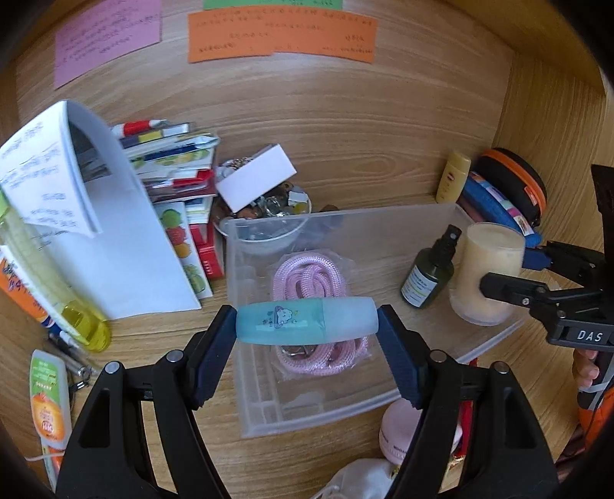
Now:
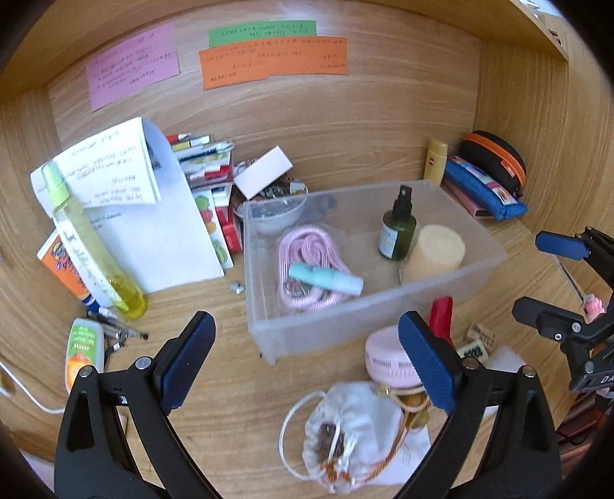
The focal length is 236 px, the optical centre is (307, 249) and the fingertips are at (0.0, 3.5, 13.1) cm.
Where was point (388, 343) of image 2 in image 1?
[407, 429]
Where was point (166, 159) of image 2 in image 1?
[115, 163]
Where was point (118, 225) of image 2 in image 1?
[69, 243]
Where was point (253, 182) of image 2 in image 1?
[242, 190]
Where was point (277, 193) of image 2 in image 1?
[272, 206]
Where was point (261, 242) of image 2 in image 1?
[249, 269]
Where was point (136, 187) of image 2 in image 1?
[68, 211]
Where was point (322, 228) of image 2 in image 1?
[327, 257]
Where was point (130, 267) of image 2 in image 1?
[88, 291]
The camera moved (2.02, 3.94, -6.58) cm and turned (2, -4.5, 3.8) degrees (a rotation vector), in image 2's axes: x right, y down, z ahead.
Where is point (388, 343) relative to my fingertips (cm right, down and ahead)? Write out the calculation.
Match in image 1: (407, 429)
Lens distortion: too large to triangulate
Depth ≈ 16.4 cm
Right of the camera ≈ 6.2 cm
Down from the camera ≈ 7.3 cm
From the fingertips = (right, down, depth) - fingertips = (6.2, 7.3, 16.4) - (0.0, 3.5, 13.1) = (6.2, 3.8, 3.3) cm
Is that point where the fingertips would close? no
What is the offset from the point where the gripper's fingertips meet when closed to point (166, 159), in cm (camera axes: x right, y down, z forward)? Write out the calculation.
Match in image 1: (115, 163)
Lens distortion: too large to triangulate
Depth ≈ 17.0 cm
Right of the camera ≈ -12.4 cm
Down from the camera ≈ -7.8 cm
From the fingertips = (right, down, depth) - fingertips = (-12.4, -7.8, 17.0) - (0.0, 3.5, 13.1) = (-12.4, -11.3, 3.9) cm
Is that point where the fingertips would close? no
